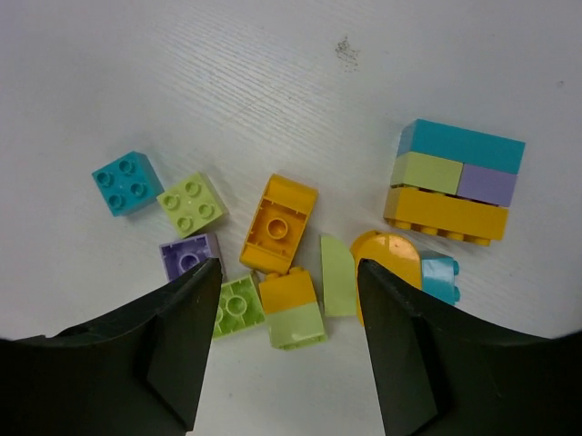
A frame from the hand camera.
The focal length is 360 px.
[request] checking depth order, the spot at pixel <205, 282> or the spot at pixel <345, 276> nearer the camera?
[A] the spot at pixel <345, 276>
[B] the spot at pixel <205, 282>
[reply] [B] the spot at pixel <205, 282>
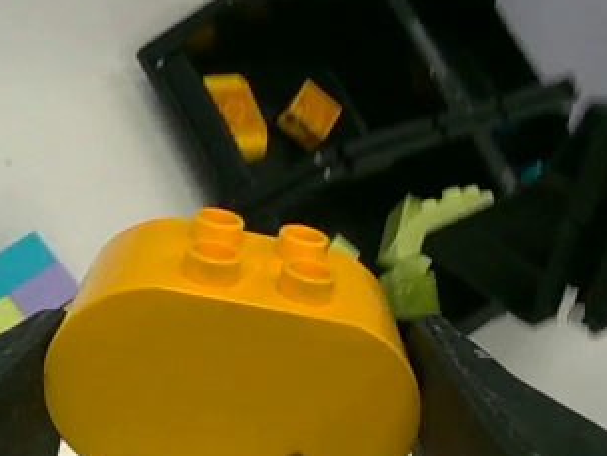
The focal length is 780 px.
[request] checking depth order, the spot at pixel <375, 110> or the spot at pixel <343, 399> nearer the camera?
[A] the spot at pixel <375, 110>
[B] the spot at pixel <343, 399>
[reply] [B] the spot at pixel <343, 399>
